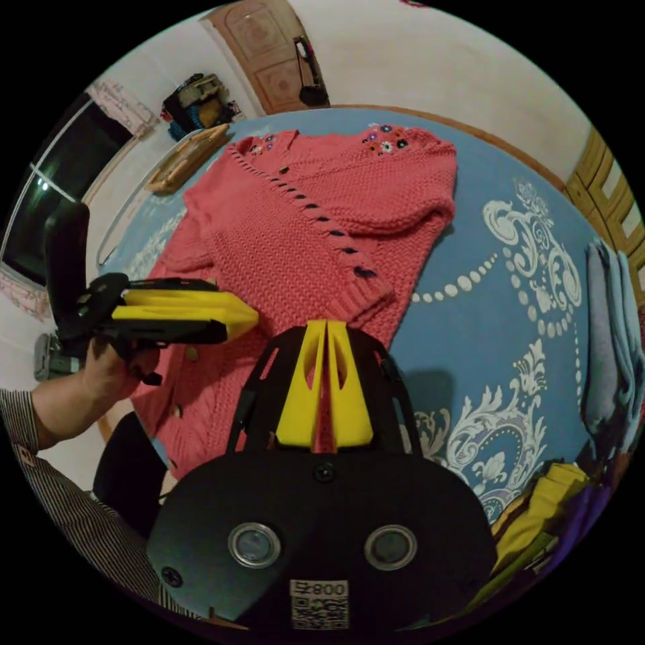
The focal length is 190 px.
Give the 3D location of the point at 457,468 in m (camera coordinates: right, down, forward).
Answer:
(0.236, 0.249, 0.233)

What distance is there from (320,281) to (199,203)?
0.54 m

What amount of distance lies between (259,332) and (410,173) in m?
0.44

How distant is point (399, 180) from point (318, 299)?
0.989 ft

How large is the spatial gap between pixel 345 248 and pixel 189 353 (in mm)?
395

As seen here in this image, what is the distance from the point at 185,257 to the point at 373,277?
0.50 metres

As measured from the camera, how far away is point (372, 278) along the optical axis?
277 mm

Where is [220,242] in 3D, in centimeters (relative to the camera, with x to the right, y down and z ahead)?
(-23.6, -19.2, 35.5)

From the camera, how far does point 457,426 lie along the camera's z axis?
25.3cm

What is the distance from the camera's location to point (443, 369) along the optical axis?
28.1cm

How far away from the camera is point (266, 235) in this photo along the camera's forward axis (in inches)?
13.08

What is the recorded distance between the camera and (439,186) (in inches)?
10.25

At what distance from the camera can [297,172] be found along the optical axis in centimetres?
40.2

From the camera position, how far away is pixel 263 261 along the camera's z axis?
1.056 feet

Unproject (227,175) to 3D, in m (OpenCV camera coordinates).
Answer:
(-0.340, -0.526, 0.463)

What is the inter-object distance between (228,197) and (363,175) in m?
0.37

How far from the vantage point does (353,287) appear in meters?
0.29

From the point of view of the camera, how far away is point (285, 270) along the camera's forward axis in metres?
0.31

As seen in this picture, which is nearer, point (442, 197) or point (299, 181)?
point (442, 197)

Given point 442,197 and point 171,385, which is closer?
point 442,197
